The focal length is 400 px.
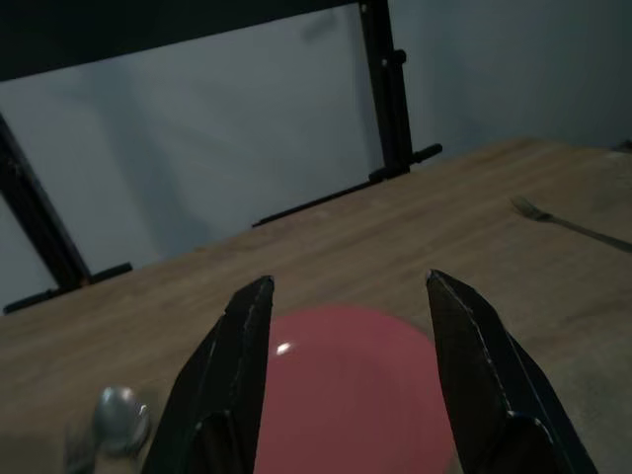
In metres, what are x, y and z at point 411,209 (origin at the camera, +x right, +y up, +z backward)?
(0.127, 0.036, -0.555)

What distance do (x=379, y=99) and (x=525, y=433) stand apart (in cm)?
98.9

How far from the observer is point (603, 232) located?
425 millimetres

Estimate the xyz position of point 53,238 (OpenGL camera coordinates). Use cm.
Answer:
(-52.1, -0.6, -78.6)

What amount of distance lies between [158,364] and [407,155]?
81.7 centimetres

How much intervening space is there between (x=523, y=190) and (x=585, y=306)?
250 millimetres

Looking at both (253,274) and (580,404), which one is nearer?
(580,404)

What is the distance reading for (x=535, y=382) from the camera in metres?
0.070

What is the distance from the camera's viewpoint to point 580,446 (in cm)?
6.1

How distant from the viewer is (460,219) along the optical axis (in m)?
0.507

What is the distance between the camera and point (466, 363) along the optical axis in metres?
0.082

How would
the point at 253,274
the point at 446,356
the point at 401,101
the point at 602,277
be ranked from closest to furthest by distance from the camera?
1. the point at 446,356
2. the point at 602,277
3. the point at 253,274
4. the point at 401,101

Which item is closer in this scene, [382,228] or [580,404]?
[580,404]

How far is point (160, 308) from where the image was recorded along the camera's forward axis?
45.4cm

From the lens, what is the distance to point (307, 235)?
1.779 ft

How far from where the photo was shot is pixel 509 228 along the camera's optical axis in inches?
18.47

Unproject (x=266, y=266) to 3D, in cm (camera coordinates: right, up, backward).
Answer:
(-6.5, -3.7, -49.2)

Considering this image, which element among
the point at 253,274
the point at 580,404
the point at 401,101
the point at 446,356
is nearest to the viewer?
the point at 446,356

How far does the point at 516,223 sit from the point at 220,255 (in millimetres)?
372

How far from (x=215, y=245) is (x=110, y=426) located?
0.289m

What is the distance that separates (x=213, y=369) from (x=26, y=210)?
2.821 feet

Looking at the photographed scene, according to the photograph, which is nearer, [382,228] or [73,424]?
[73,424]

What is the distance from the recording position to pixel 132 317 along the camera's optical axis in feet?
1.467
